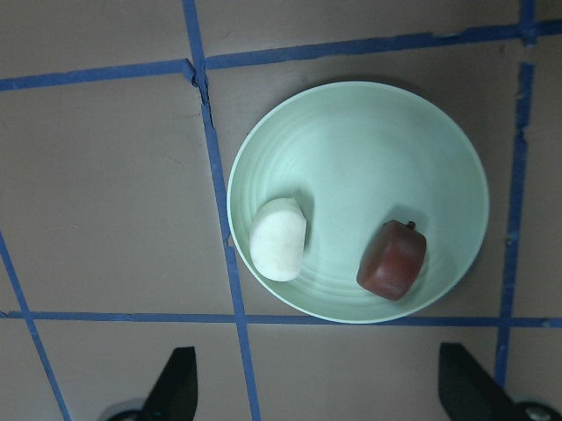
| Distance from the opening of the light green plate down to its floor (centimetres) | 2.4 centimetres |
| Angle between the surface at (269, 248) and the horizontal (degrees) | 14° |
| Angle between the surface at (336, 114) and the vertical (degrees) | 68° |
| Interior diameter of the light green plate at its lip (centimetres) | 19.1 centimetres |
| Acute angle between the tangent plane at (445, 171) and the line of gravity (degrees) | 65° |
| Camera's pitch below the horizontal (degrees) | 67° |
